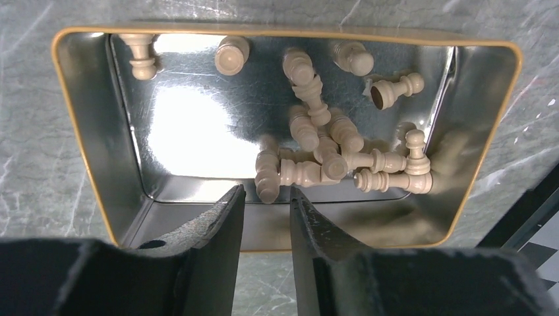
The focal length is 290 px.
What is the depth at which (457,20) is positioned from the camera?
6.11 inches

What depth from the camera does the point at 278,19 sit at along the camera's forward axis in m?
0.15

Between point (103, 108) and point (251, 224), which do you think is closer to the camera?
point (103, 108)

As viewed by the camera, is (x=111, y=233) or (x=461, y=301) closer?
(x=461, y=301)

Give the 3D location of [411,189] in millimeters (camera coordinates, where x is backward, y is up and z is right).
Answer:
(-186, -20, 87)

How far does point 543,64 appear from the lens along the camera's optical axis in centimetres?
17.0

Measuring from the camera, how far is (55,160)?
7.11 inches

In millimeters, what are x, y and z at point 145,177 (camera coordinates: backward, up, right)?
(-187, -12, -88)

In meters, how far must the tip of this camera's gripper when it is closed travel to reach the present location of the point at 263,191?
0.01

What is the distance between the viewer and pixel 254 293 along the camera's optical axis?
25.3 centimetres

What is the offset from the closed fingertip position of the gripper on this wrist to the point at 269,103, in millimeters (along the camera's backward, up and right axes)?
(-20, 51, 1)

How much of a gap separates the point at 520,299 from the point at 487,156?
0.21 m

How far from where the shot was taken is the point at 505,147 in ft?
0.64

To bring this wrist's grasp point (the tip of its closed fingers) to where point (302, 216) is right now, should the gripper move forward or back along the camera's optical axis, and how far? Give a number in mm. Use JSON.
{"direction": "back", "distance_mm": 50}

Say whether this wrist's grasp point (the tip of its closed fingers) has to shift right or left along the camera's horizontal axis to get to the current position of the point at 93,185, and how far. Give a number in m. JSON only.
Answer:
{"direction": "left", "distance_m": 0.082}

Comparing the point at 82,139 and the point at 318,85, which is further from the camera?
the point at 318,85

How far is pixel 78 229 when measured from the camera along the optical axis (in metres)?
0.21

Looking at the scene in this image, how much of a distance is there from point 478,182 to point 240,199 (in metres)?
0.18

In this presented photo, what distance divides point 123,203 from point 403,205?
0.598ft

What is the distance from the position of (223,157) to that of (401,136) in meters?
0.12

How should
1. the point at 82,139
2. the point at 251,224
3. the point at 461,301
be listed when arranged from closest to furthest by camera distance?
the point at 461,301 < the point at 82,139 < the point at 251,224

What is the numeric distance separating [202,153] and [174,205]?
45 mm

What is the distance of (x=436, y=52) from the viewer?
0.524 feet

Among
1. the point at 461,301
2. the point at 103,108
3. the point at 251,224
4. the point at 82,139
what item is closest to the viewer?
the point at 461,301

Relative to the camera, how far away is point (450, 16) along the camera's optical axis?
0.505ft

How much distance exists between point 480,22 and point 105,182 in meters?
0.22

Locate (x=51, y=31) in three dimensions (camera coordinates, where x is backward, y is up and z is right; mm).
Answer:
(-146, 66, -118)
